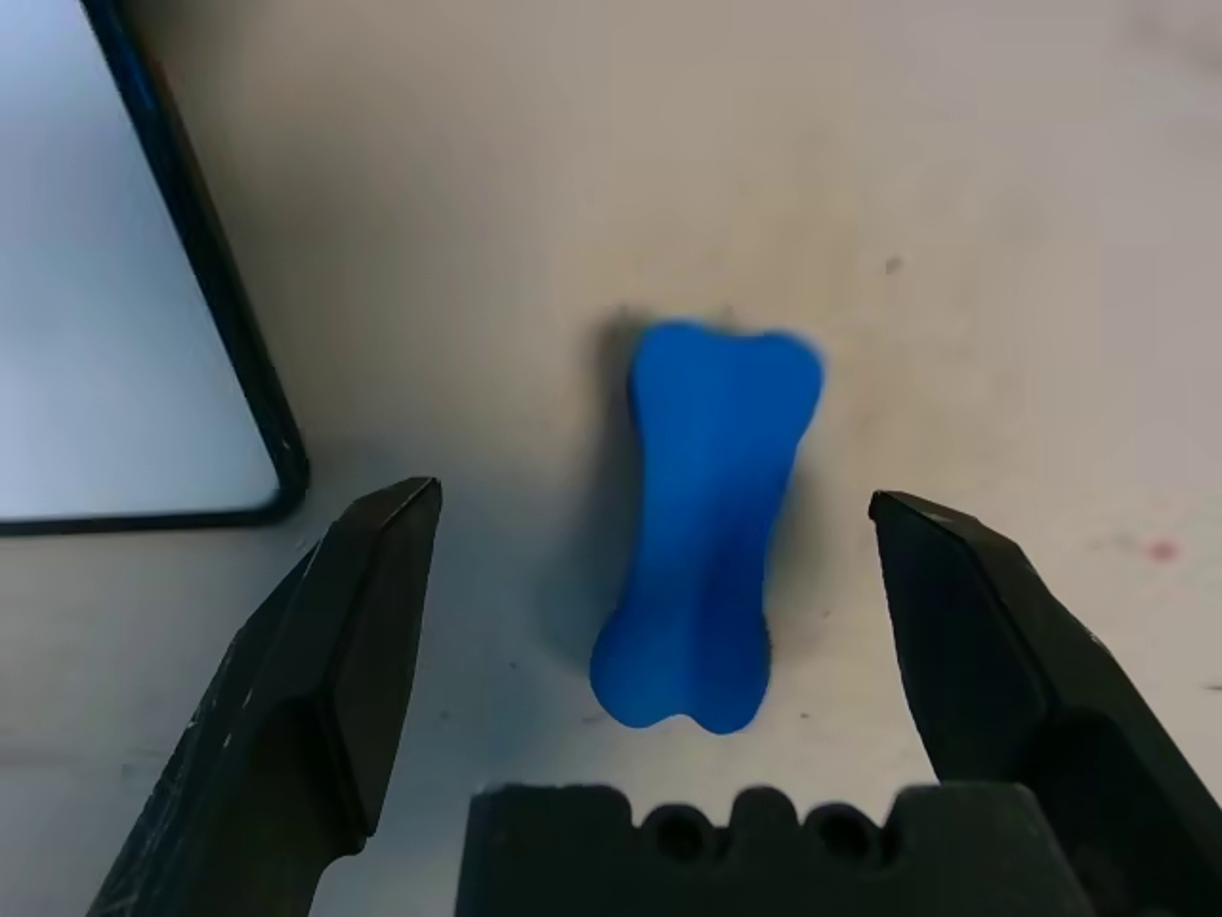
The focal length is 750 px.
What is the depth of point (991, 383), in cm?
13.6
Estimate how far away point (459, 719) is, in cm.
14.1
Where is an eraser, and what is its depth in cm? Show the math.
Location: (705, 528)
Endpoints: (679, 716), (733, 334)
Apparent size = √((733 − 679)² + (716 − 334)²) = 386 px
True size ≈ 6.7 cm
Depth = focal length × true size ÷ apparent size = 750 × 6.7 ÷ 386 = 13.0 cm
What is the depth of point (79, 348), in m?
0.14
